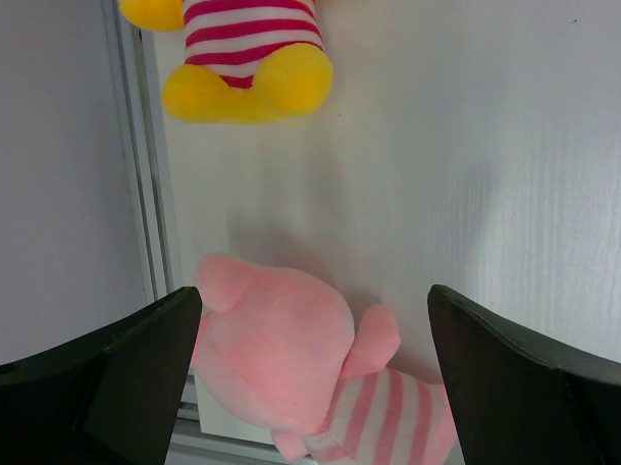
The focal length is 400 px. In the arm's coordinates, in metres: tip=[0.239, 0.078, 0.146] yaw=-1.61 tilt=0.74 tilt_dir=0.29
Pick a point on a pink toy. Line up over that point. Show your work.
Pink toy: at (280, 357)
Spot straight below the gripper: (370, 240)
Error right in the picture ≈ -0.035 m
Error up in the picture ≈ -0.054 m
Picture right, in the arm's axes = (cos(yaw), sin(yaw)) = (cos(-1.61), sin(-1.61)) = (-0.039, -0.999)
Picture up, in the arm's axes = (-sin(yaw), cos(yaw)) = (0.999, -0.039)
Move = error right * picture right + error up * picture up = -0.035 * (-0.039, -0.999) + (-0.054) * (0.999, -0.039) = (-0.053, 0.037) m
New position = tip + move = (0.239, 0.078) + (-0.053, 0.037) = (0.186, 0.115) m
Length of the move = sqrt((-0.053)^2 + 0.037^2) = 0.065 m
Lined up before the move (within 0.02 m)? 0.065 >= 0.02, so no
